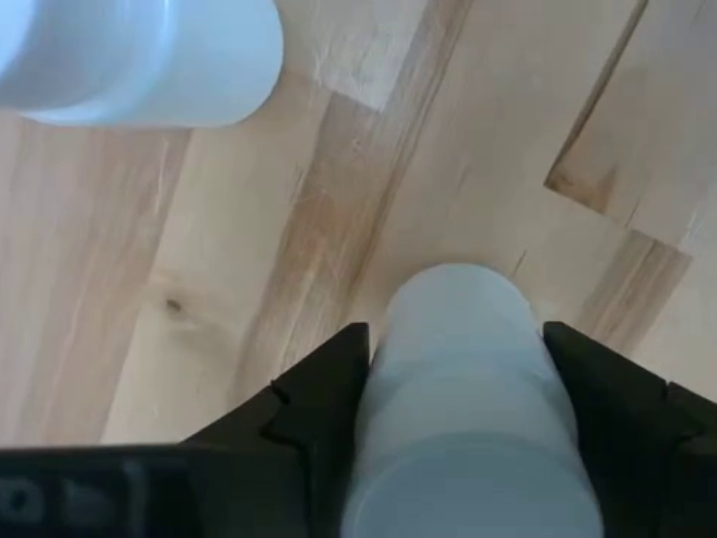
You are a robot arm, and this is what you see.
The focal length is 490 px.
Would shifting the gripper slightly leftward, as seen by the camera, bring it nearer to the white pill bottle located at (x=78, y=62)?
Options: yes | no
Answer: yes
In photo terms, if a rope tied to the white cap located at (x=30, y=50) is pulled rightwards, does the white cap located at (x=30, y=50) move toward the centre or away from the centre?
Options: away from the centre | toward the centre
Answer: toward the centre
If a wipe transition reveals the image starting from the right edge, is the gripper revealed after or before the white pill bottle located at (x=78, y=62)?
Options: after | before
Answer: before
